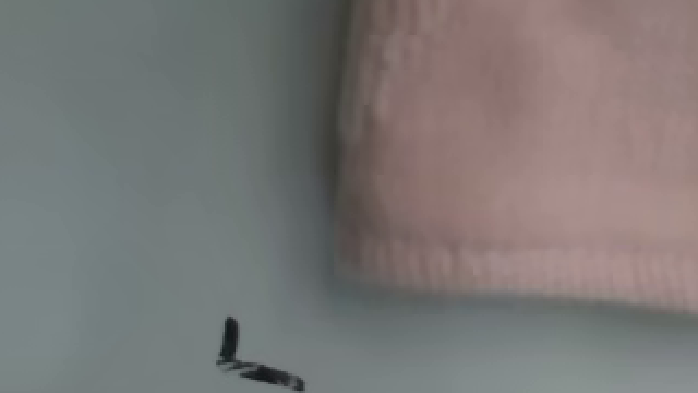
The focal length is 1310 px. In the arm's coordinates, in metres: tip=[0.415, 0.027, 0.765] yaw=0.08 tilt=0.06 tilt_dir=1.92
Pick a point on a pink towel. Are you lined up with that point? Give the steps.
Pink towel: at (618, 92)
Going straight down, the gripper lands at: (231, 124)
Error right in the image ≈ 0.047 m
Error up in the image ≈ 0.006 m
Image right, in the arm's axes = (cos(yaw), sin(yaw)) = (cos(0.08), sin(0.08)) = (0.997, 0.080)
Image up, in the arm's axes = (-sin(yaw), cos(yaw)) = (-0.080, 0.997)
Move = error right · image right + error up · image up = 0.047 · (0.997, 0.080) + 0.006 · (-0.080, 0.997) = (0.046, 0.010) m
Target = tip + move = (0.415, 0.027) + (0.046, 0.010) = (0.461, 0.037) m
Distance to move = √(0.046² + 0.010²) = 0.047 m
Lined up (within 0.02 m)? 0.047 ≥ 0.02, so no
